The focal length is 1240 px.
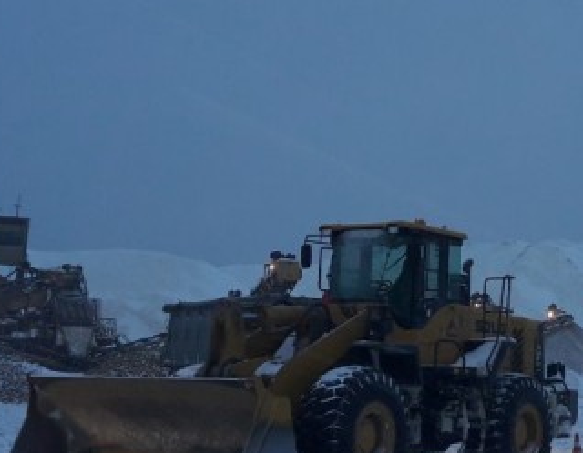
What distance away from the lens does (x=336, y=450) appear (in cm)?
1044

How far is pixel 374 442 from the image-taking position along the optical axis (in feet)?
36.6

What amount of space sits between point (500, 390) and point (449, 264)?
1431 millimetres

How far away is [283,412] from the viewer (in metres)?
9.96

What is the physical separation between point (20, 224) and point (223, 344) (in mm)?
30040

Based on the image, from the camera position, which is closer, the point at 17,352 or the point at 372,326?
the point at 372,326

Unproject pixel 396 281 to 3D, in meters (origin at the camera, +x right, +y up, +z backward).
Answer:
(1.05, -0.55, -12.53)

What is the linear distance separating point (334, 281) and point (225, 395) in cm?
288

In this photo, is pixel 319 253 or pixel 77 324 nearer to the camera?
pixel 319 253

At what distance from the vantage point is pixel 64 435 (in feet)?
37.3

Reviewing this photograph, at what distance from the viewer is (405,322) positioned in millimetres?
12472

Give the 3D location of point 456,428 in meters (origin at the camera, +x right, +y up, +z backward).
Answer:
(1.69, -2.07, -12.73)

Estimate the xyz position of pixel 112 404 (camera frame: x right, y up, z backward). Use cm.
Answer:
(-161, -161, -1105)

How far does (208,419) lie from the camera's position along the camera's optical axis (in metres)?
10.5

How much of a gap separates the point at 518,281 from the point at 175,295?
15657 mm

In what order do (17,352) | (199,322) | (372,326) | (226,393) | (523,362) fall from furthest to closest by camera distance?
1. (17,352)
2. (199,322)
3. (523,362)
4. (372,326)
5. (226,393)

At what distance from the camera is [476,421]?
1300 centimetres

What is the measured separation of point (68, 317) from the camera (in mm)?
31945

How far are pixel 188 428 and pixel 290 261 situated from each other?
3.24 metres

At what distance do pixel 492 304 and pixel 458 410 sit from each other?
1641 mm

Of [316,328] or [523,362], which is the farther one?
[523,362]

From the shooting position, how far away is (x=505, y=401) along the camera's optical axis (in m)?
13.0

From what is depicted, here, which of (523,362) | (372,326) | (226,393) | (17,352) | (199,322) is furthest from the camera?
(17,352)
